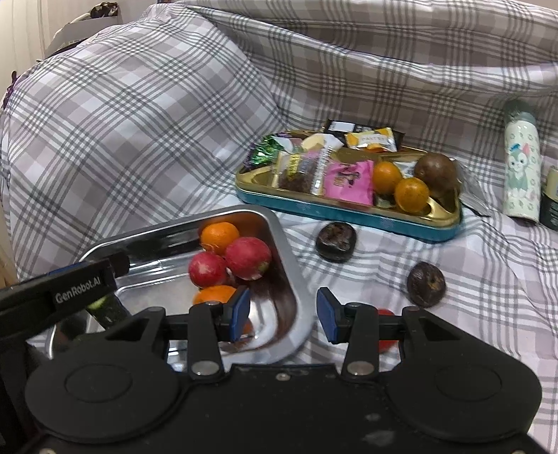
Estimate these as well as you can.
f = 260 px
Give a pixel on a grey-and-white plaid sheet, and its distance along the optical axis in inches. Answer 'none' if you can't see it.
(384, 66), 12.6 inches
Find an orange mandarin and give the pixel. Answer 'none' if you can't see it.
(219, 236)
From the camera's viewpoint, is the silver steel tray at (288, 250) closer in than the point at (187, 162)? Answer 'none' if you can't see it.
yes
